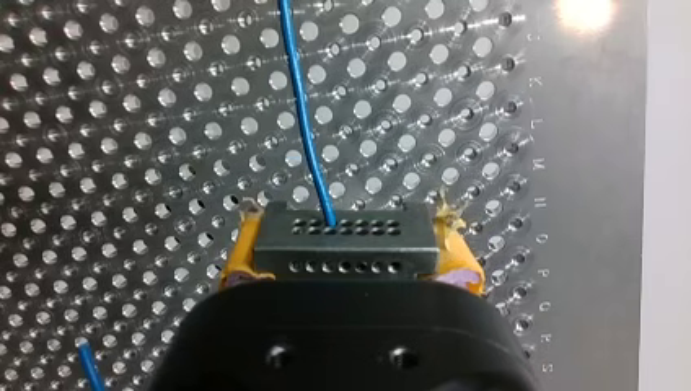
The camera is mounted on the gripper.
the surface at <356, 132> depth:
24.9 cm
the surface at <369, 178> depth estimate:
25.6 cm
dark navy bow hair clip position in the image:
No dark navy bow hair clip in view
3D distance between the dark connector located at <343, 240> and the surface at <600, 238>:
18.8 cm
